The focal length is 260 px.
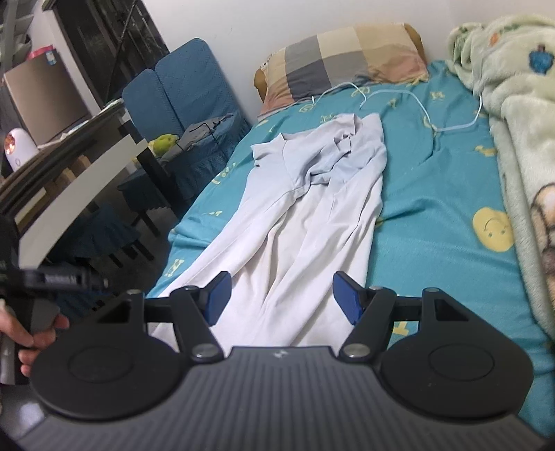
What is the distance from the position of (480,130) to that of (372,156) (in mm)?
259

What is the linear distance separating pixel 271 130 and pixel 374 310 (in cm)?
75.8

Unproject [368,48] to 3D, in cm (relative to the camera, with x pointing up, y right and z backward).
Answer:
(68.3, 35.7, -85.3)

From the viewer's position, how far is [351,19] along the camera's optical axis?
3.157 ft

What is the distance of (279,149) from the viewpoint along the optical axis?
0.61m

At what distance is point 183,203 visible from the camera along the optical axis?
1.02 meters

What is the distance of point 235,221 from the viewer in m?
0.44

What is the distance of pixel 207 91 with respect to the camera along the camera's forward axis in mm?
1323

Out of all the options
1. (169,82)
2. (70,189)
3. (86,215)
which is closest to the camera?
(70,189)

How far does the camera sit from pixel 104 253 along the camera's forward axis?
3.524 ft

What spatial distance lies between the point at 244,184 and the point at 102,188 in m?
0.50

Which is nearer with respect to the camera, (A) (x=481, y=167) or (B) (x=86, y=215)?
(A) (x=481, y=167)

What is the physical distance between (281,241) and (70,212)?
0.65 m

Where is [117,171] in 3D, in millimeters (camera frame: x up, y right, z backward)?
(147, -555, -735)

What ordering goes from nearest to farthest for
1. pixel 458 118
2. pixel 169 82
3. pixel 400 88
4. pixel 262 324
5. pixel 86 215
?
pixel 262 324, pixel 458 118, pixel 400 88, pixel 86 215, pixel 169 82

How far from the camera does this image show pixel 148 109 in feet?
4.50

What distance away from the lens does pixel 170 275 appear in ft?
1.48

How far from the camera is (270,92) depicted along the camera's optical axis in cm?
106.1

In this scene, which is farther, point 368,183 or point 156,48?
point 156,48

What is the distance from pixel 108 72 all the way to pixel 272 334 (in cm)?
217.5

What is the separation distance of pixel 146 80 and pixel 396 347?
67.56 inches

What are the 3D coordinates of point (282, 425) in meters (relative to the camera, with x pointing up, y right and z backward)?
(-0.038, 0.000, -0.035)

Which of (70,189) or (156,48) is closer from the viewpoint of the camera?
(70,189)
